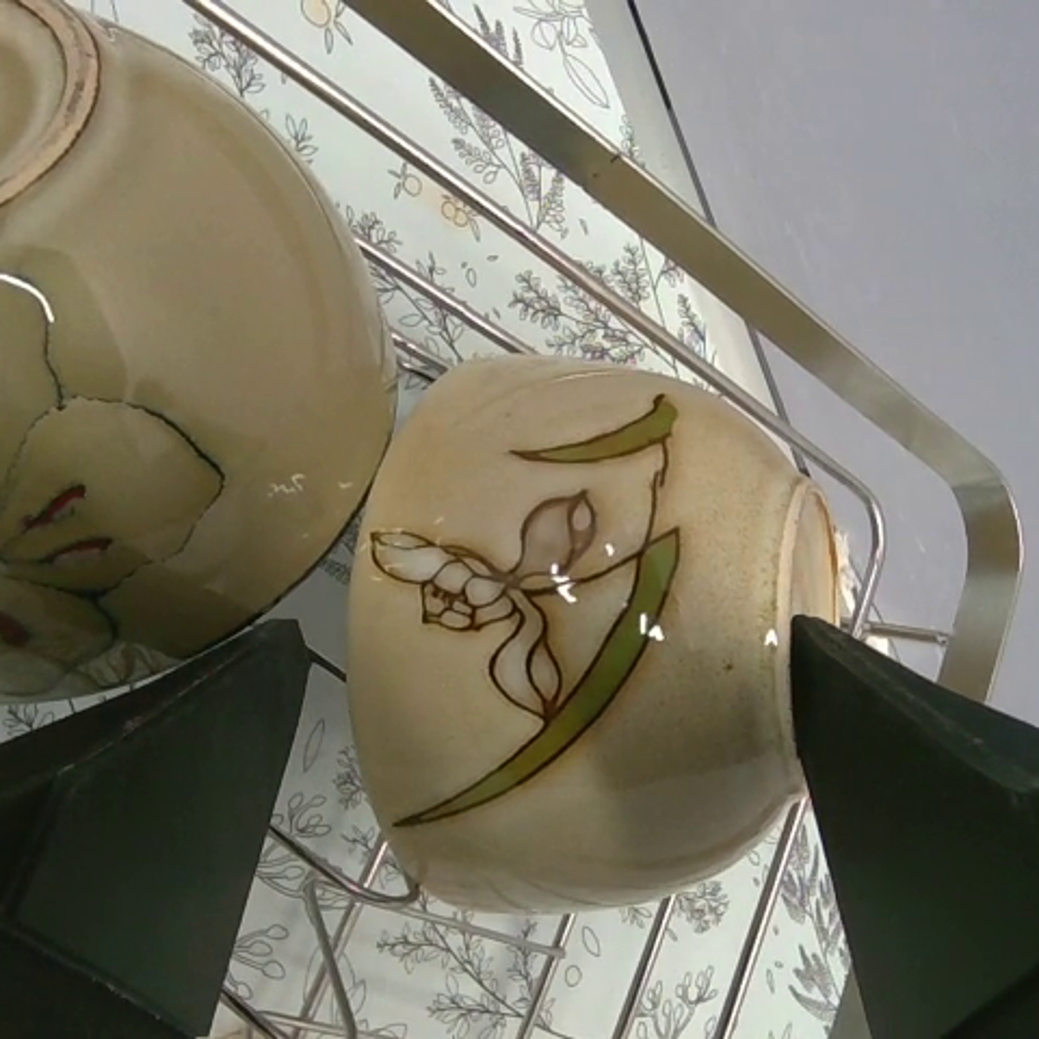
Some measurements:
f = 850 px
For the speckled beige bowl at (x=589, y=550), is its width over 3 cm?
yes

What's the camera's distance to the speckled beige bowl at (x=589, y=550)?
approx. 12.8 cm

